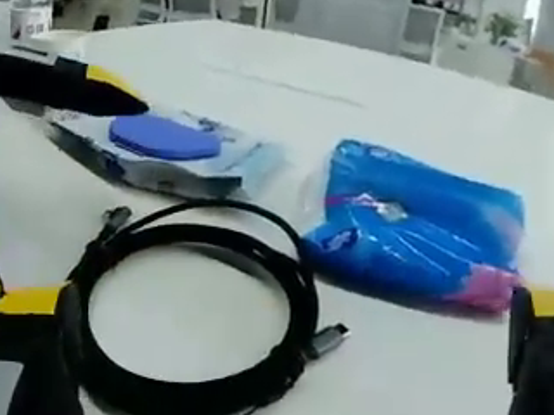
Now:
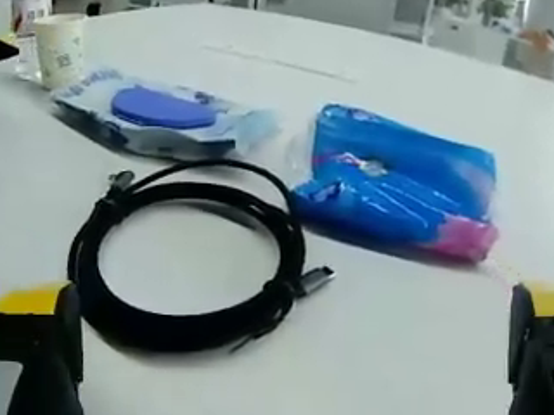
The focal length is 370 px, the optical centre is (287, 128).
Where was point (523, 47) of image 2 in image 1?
[532, 67]
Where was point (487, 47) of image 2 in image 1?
[495, 67]
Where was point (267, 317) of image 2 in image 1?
[275, 386]
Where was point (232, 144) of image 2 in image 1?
[239, 182]
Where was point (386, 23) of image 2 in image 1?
[396, 43]
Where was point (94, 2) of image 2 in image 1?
[102, 15]
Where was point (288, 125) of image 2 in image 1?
[298, 159]
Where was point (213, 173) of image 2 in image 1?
[217, 215]
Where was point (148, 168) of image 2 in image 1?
[146, 205]
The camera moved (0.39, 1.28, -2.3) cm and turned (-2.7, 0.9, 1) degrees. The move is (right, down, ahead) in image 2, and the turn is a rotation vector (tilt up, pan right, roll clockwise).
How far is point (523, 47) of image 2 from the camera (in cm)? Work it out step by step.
Match in image 1: (532, 67)
Lens distortion: too large to triangulate
Depth ≈ 273.2 cm
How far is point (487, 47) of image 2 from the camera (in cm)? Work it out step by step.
Match in image 1: (495, 67)
Lens distortion: too large to triangulate
Depth ≈ 284.5 cm
